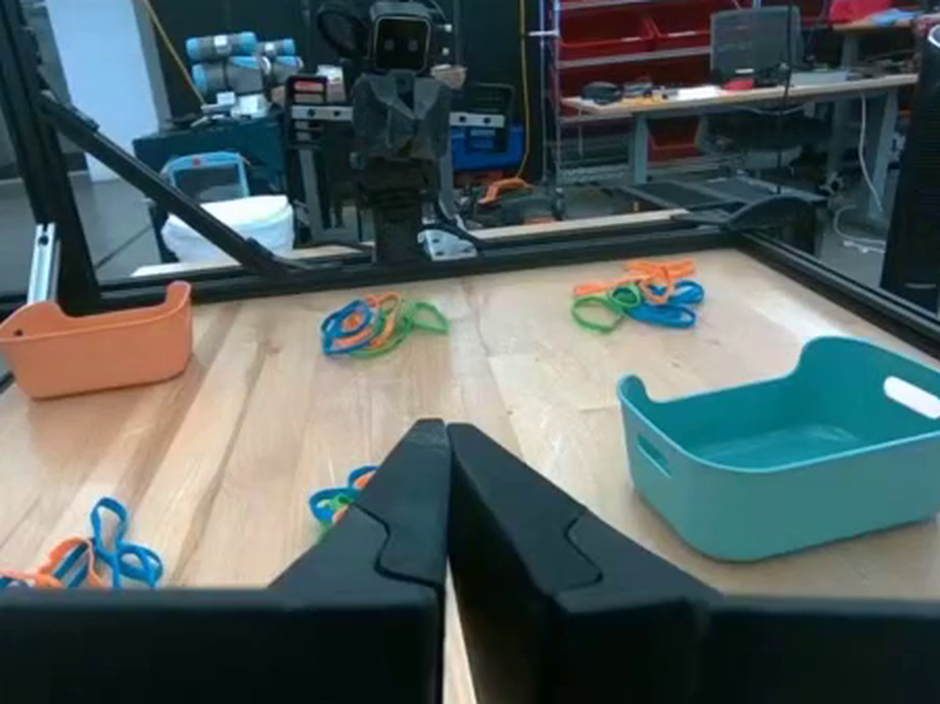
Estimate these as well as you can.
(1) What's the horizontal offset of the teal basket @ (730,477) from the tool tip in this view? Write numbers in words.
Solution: right thirteen centimetres
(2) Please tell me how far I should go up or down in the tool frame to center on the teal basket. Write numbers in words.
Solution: down ten centimetres
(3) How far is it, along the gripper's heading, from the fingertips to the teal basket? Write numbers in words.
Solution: fifteen centimetres
